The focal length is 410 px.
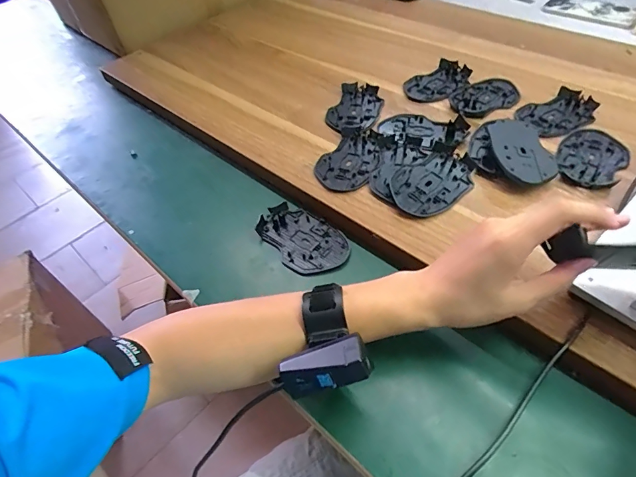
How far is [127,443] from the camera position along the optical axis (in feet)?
3.42

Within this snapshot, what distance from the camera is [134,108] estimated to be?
72.1cm

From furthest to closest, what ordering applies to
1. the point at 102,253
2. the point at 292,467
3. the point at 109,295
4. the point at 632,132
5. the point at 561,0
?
the point at 102,253 > the point at 109,295 > the point at 561,0 > the point at 632,132 > the point at 292,467

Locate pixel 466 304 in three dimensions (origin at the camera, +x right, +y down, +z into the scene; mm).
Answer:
(116, 52, 316)

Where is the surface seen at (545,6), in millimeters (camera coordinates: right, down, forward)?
(471, -479, 837)

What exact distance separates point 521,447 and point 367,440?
12.0 centimetres

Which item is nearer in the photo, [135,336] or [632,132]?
[135,336]

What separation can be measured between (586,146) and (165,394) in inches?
21.78

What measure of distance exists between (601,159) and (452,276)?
0.32m

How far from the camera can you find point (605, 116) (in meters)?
0.54

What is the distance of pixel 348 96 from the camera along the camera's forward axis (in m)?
0.62

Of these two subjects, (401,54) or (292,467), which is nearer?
(292,467)

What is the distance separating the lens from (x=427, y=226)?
1.462 feet

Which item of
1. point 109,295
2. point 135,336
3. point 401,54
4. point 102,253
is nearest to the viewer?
point 135,336

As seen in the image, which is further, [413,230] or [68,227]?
[68,227]

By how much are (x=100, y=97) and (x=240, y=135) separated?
1.204 ft

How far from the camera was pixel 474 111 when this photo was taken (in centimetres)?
56.7

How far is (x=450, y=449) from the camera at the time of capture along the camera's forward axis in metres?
0.33

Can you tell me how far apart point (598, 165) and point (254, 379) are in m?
0.46

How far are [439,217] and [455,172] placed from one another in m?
0.07

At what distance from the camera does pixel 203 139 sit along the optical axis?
0.62 m

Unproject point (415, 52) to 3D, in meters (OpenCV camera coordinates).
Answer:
(0.163, -0.313, 0.679)

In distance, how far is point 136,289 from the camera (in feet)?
3.92
